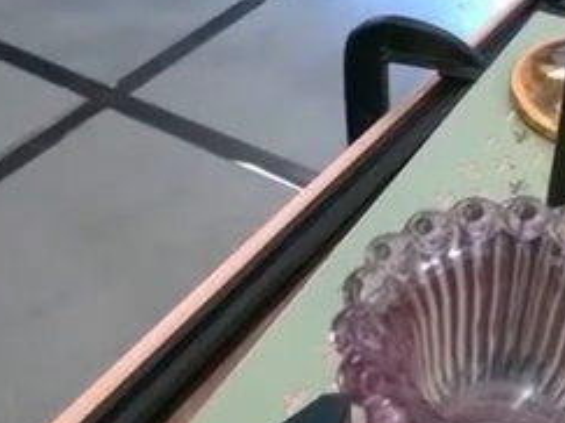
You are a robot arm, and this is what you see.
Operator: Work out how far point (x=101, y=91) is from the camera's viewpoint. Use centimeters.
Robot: 220.1 cm, roughly.
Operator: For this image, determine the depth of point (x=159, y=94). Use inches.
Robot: Point (x=159, y=94) sits about 85.2 in away.
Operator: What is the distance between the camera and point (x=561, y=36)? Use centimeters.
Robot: 26.0 cm.
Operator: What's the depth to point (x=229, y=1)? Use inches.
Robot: 99.2 in or so.
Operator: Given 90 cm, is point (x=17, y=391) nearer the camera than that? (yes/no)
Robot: No.
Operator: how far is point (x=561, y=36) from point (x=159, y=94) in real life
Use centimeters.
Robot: Around 196.3 cm.
